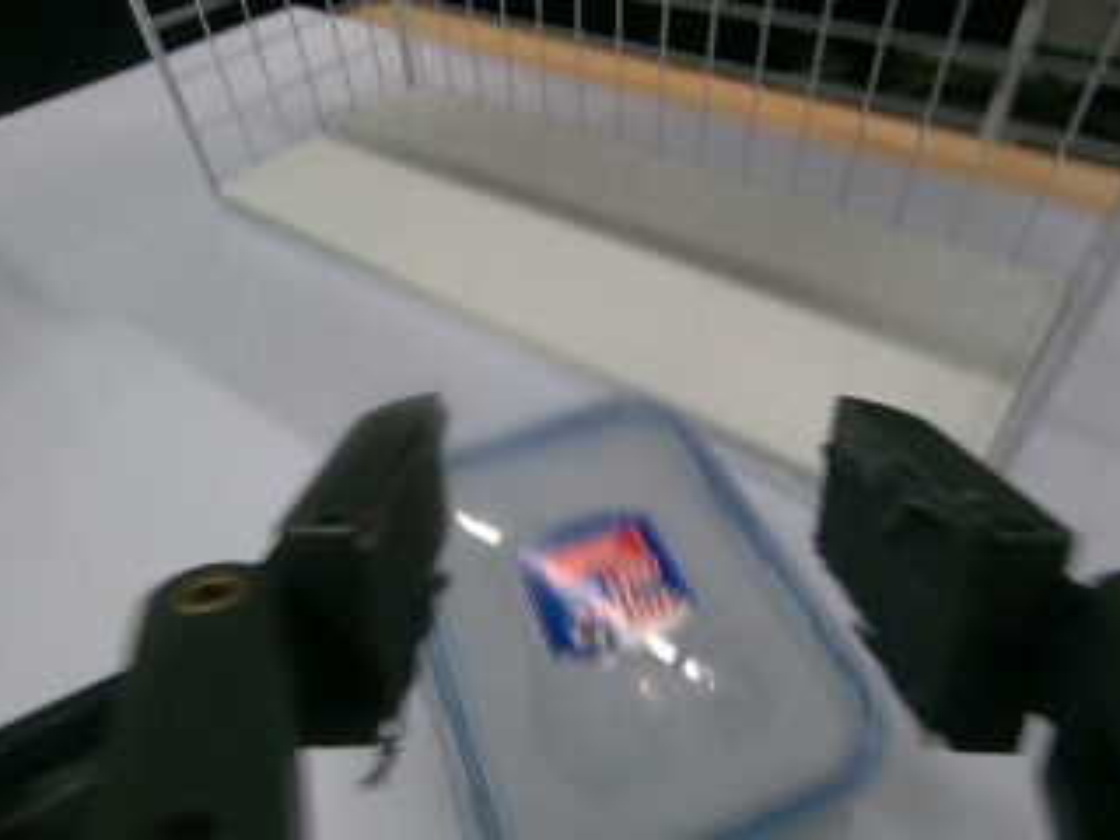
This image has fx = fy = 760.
**Question:** Can you tell how far the red-and-blue label is from the camera? Tell me briefly.
**Answer:** Close to 18.5 centimeters.

**Question:** Would you mind estimating how wide the red-and-blue label is? Tell me briefly.
**Answer:** Looks like 3.5 centimeters.

